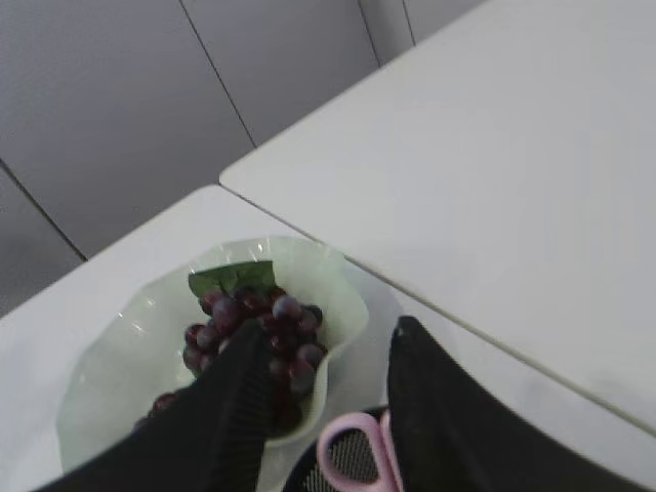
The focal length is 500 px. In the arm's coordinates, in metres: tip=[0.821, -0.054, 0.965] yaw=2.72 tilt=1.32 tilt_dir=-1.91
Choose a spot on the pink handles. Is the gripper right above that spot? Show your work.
Pink handles: pixel (353, 451)
Where the gripper would land: (394, 469)
Offset right in the picture: about -0.016 m
Offset up in the picture: about 0.014 m
Picture right, in the arm's axes = (cos(yaw), sin(yaw)) = (cos(2.72), sin(2.72)) = (-0.912, 0.409)
Picture up, in the arm's axes = (-sin(yaw), cos(yaw)) = (-0.409, -0.912)
Move = offset right * picture right + offset up * picture up = -0.016 * (-0.912, 0.409) + 0.014 * (-0.409, -0.912) = (0.009, -0.019) m
Goal = tip + move = (0.821, -0.054) + (0.009, -0.019) = (0.830, -0.073) m
Distance to move = sqrt(0.009^2 + (-0.019)^2) = 0.021 m
Lined up (within 0.02 m)? 0.021 >= 0.02, so no
